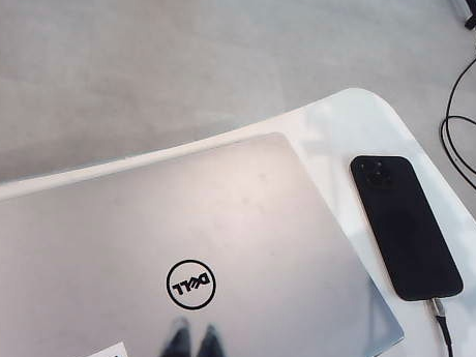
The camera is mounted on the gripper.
The black phone: how long? Measure in centimeters. Round it. Number only.
Answer: 16
I want to know how far the black phone is from the camera. Measure in centimeters. Round it. Number only.
Answer: 48
